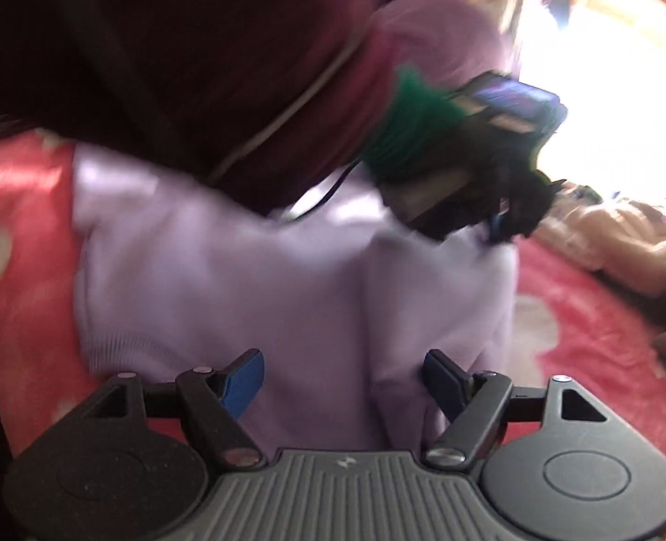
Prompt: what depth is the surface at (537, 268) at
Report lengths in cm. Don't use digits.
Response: Forty centimetres.

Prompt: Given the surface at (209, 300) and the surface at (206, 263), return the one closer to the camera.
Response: The surface at (209, 300).

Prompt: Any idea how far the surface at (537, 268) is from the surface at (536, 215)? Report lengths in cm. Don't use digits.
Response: Sixteen centimetres.

